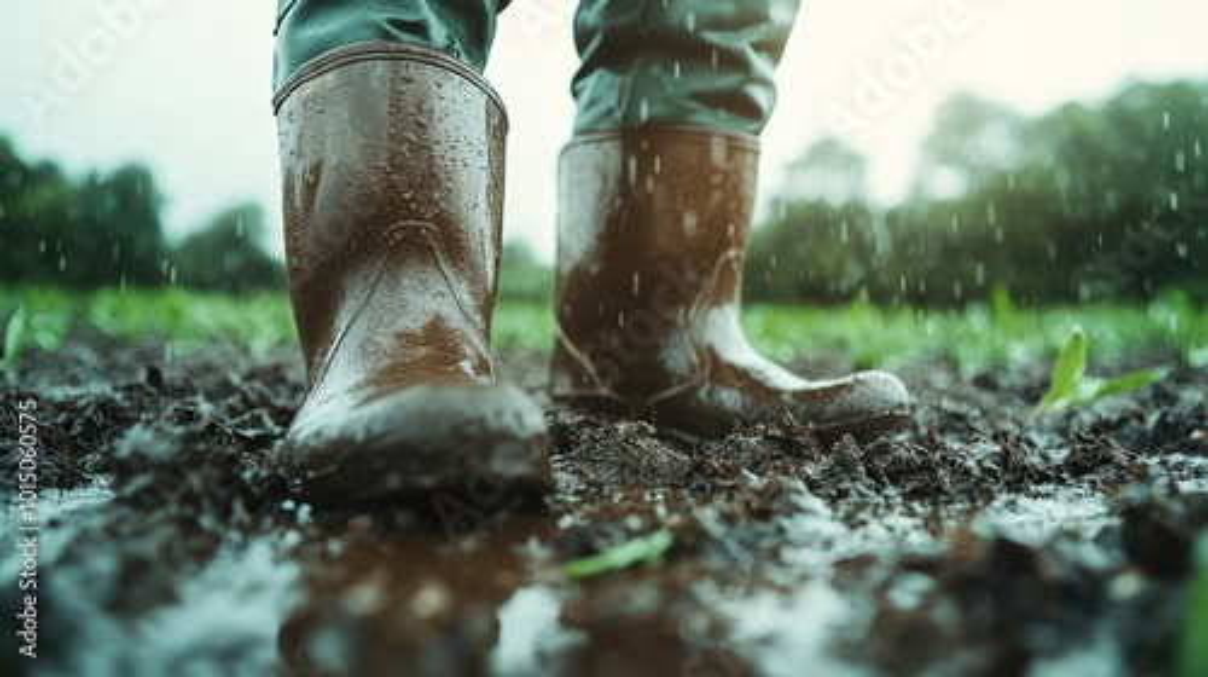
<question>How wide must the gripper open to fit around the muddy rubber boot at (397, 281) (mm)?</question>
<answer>110 millimeters</answer>
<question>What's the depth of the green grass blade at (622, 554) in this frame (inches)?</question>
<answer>20.2 inches</answer>
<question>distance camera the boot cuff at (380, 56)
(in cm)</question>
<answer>70.9 centimeters</answer>
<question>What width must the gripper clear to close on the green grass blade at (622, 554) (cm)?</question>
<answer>0.8 centimeters</answer>
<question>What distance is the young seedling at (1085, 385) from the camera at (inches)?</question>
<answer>36.5 inches</answer>
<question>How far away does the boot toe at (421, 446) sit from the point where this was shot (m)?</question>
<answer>0.574 meters</answer>
